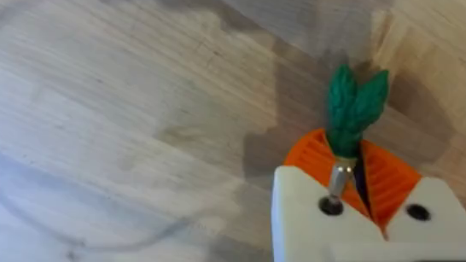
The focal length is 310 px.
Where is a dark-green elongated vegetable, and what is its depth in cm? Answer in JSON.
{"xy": [357, 100], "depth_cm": 18.9}
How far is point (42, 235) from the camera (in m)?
0.21
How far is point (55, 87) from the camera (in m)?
0.17
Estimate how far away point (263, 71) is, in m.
0.18
